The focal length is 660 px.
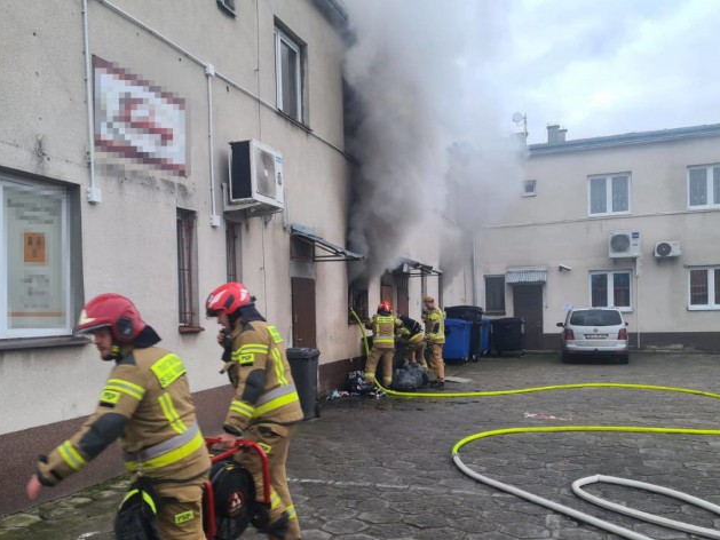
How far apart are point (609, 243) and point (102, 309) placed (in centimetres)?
2172

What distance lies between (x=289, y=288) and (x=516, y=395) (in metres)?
4.70

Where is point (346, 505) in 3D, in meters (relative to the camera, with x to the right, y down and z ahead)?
(-0.12, 1.95, 5.47)

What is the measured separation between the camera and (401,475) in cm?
640

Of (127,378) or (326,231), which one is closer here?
(127,378)

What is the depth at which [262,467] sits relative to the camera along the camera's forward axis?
3.92 meters

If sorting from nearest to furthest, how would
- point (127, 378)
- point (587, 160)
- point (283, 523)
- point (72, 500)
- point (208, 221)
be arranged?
1. point (127, 378)
2. point (283, 523)
3. point (72, 500)
4. point (208, 221)
5. point (587, 160)

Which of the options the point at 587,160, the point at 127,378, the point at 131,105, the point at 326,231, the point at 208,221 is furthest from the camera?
the point at 587,160

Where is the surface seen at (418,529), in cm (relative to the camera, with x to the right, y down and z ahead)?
(43, 191, 490)

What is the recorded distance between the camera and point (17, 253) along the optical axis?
17.4 feet

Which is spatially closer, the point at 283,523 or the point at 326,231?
the point at 283,523

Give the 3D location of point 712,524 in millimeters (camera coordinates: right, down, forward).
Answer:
(2544, 1845, 4971)

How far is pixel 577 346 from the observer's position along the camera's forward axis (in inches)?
706

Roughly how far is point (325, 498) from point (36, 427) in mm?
2479

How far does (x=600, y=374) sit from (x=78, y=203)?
12.8 m

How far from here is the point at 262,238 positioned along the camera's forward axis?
910cm

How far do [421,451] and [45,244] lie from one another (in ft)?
14.7

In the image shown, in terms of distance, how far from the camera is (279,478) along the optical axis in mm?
4259

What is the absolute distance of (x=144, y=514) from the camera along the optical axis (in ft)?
9.94

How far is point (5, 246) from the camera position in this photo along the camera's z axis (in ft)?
17.0

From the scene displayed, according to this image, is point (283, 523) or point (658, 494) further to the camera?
point (658, 494)

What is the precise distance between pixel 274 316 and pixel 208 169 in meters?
2.47

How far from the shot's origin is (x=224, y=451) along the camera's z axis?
13.6ft
